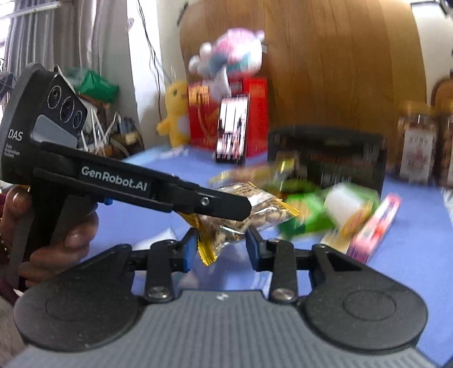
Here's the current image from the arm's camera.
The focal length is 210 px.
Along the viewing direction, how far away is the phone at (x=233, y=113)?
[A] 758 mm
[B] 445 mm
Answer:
[B] 445 mm
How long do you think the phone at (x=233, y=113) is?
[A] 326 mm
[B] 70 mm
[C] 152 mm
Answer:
[C] 152 mm
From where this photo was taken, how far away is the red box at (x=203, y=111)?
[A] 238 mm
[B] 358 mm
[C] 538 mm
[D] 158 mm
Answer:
[C] 538 mm
